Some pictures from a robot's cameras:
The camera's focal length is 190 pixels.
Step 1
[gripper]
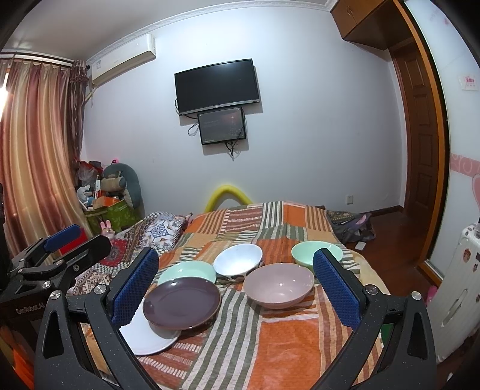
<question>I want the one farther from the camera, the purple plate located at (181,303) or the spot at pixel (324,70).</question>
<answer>The spot at pixel (324,70).</answer>
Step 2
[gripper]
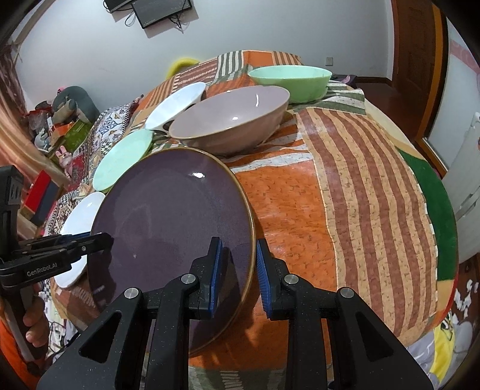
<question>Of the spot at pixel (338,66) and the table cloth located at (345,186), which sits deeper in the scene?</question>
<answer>The spot at pixel (338,66).</answer>
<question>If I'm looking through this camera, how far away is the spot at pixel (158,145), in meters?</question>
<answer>0.33m.</answer>
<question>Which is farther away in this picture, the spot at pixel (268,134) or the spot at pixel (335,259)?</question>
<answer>The spot at pixel (268,134).</answer>
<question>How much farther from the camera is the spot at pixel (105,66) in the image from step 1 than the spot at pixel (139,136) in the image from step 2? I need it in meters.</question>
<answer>0.89m.</answer>
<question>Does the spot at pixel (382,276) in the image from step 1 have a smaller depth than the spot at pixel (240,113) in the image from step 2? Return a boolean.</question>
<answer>False</answer>
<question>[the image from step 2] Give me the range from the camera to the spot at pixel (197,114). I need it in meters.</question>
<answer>0.25m.</answer>
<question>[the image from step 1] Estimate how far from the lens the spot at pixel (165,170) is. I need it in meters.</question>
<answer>1.71m.</answer>
